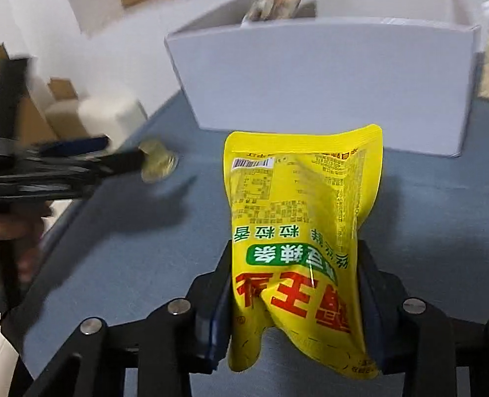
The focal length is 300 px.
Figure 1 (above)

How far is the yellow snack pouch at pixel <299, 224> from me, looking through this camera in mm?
97
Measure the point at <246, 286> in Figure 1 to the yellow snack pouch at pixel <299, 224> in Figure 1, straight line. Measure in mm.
26
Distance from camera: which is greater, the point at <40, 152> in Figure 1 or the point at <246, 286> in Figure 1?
point at <40, 152> in Figure 1
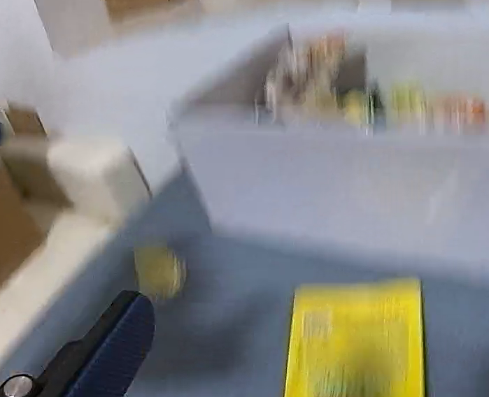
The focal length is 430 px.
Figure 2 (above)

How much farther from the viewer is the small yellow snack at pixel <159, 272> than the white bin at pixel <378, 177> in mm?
95
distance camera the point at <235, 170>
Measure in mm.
333
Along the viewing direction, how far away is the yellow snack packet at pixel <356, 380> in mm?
225
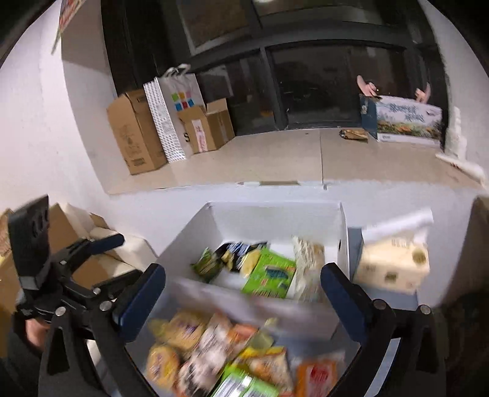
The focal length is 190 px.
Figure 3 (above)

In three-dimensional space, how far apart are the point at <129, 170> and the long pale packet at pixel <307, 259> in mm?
935
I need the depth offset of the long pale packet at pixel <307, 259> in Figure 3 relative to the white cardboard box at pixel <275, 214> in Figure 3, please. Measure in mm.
-57
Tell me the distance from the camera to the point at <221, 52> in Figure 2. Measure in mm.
615
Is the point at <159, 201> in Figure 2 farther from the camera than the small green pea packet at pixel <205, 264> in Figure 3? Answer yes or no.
yes
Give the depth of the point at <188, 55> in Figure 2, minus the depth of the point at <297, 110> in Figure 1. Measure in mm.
392
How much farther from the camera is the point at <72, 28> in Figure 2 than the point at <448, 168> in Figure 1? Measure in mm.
697
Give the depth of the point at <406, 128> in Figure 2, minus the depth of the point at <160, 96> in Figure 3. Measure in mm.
-388
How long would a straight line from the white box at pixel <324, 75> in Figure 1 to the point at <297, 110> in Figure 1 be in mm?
48
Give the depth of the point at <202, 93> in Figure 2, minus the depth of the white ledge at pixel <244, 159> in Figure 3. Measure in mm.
-202
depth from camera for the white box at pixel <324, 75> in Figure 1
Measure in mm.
222
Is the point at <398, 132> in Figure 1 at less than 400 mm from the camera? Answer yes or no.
yes
